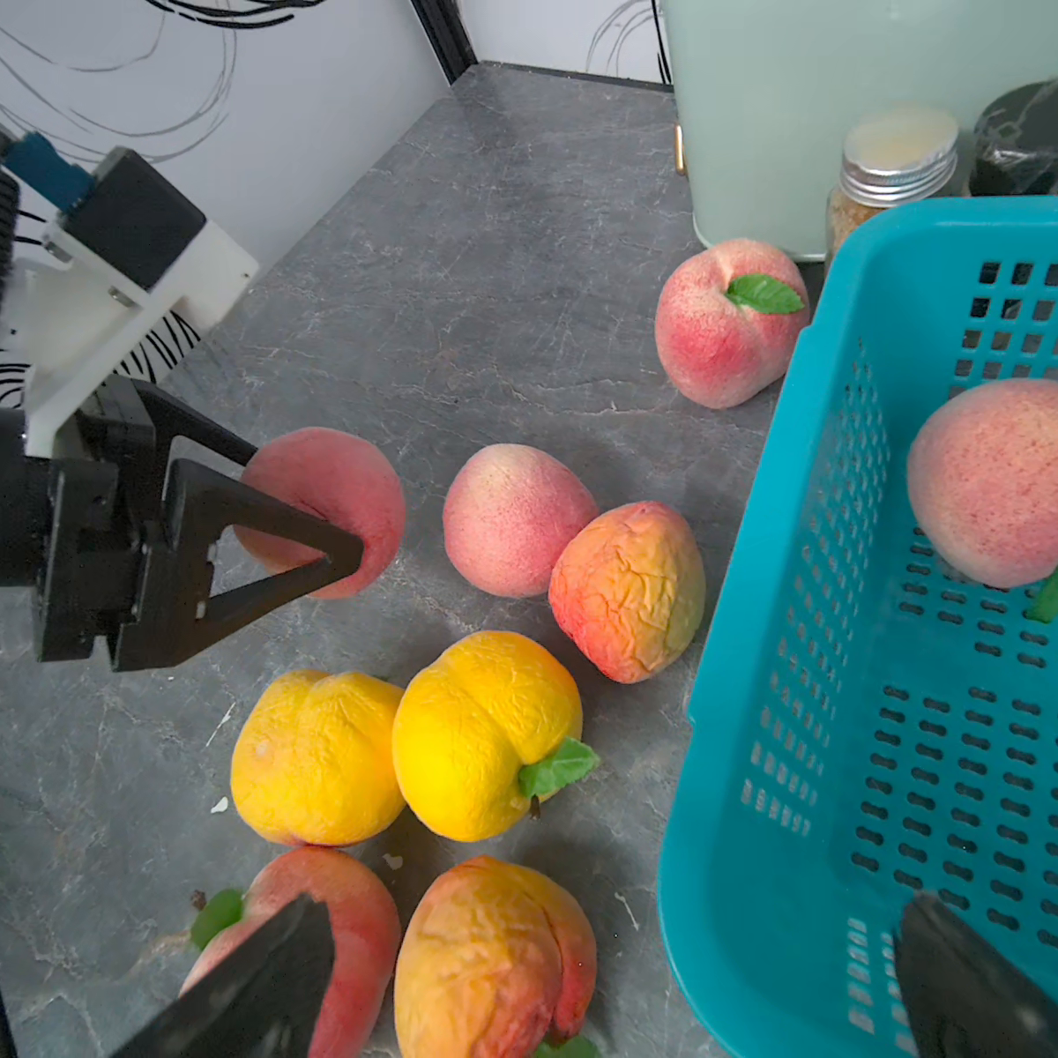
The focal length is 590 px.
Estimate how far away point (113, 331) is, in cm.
18.6
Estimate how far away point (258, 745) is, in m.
0.25
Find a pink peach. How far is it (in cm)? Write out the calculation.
Location: (517, 509)
Edges: (468, 580), (552, 457)
Apparent size = √((552 − 468)² + (580 − 457)²) = 149 px
True size ≈ 6.8 cm
Distance from the camera = focal length × true size / apparent size = 590 × 6.8 / 149 = 26.9 cm
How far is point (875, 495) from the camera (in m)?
0.27
